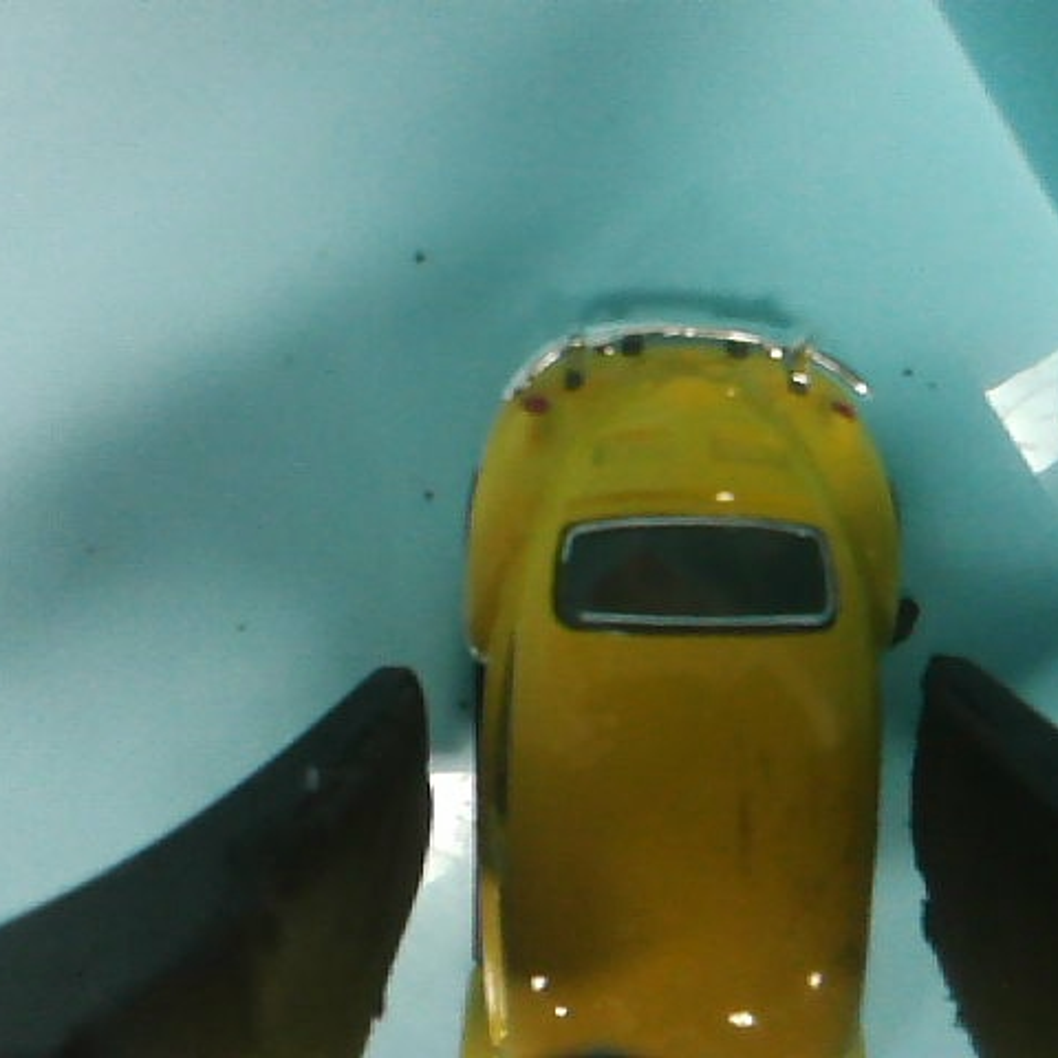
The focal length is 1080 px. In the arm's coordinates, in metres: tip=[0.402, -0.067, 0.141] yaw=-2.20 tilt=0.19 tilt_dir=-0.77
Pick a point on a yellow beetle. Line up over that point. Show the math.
Yellow beetle: at (682, 704)
Going straight down, the gripper lands at: (661, 794)
Offset right in the image ≈ 0.000 m
Offset up in the image ≈ 0.016 m
Image right, in the arm's axes = (cos(yaw), sin(yaw)) = (cos(-2.20), sin(-2.20)) = (-0.589, -0.808)
Image up, in the arm's axes = (-sin(yaw), cos(yaw)) = (0.808, -0.589)
Move = offset right · image right + offset up · image up = 0.000 · (-0.589, -0.808) + 0.016 · (0.808, -0.589) = (0.013, -0.009) m
Goal = tip + move = (0.402, -0.067) + (0.013, -0.009) = (0.415, -0.076) m
Length of the move = √(0.013² + (-0.009)²) = 0.016 m
Already lined up (within 0.02 m)? 0.016 < 0.02, so yes
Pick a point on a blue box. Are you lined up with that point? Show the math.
Blue box: at (223, 245)
Going straight down, the gripper lands at: (661, 794)
Offset right in the image ≈ -0.049 m
Offset up in the image ≈ 0.056 m
Image right, in the arm's axes = (cos(yaw), sin(yaw)) = (cos(-2.20), sin(-2.20)) = (-0.589, -0.808)
Image up, in the arm's axes = (-sin(yaw), cos(yaw)) = (0.808, -0.589)
Move = offset right · image right + offset up · image up = -0.049 · (-0.589, -0.808) + 0.056 · (0.808, -0.589) = (0.074, 0.007) m
Goal = tip + move = (0.402, -0.067) + (0.074, 0.007) = (0.476, -0.060) m
Length of the move = √(0.074² + 0.007²) = 0.074 m
Lined up (within 0.02 m)? 0.074 ≥ 0.02, so no
